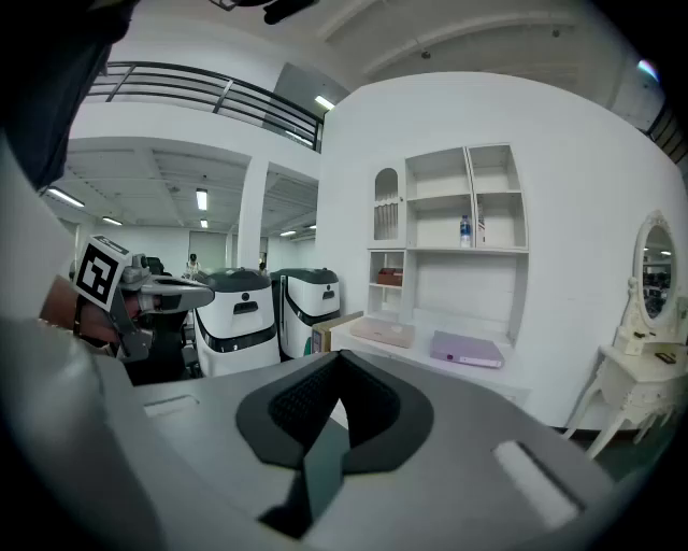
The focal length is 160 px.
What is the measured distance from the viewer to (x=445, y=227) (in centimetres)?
100.1

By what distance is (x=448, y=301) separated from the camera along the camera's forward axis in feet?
3.347

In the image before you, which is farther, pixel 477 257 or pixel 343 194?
pixel 343 194

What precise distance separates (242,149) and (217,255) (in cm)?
380.3

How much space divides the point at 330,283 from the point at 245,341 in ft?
2.793

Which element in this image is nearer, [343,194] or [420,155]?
[420,155]

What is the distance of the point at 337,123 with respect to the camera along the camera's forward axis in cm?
177.8

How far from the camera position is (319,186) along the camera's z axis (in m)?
2.027

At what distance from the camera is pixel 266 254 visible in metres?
5.040

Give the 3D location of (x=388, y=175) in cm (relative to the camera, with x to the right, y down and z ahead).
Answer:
(31.7, -69.0, 102.5)

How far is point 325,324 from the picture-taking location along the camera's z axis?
1151mm

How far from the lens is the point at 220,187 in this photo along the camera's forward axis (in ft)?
7.143

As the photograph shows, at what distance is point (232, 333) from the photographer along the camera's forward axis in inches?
33.38

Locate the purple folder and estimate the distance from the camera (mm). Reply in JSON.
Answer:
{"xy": [466, 348], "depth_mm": 580}

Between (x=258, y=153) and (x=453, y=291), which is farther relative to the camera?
(x=258, y=153)

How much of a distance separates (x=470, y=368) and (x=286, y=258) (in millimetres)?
4634

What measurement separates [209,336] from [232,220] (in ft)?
13.669

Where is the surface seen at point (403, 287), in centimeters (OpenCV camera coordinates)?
(37.7, 9.1, 98.3)
